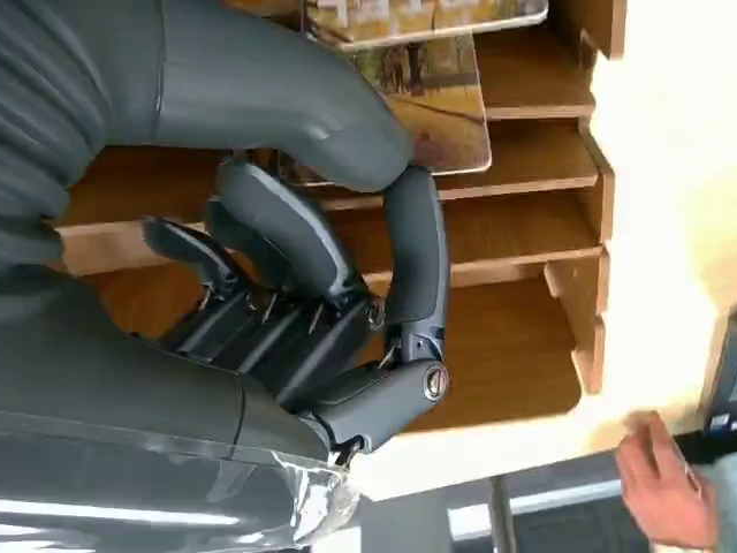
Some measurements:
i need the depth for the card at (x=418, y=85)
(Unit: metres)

0.143 m

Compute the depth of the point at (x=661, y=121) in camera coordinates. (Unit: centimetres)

23.6 cm

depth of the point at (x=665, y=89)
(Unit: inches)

8.8 in

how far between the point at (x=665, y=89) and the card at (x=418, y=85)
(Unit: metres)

0.151 m

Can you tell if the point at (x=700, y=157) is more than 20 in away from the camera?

no

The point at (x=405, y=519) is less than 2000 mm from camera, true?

yes

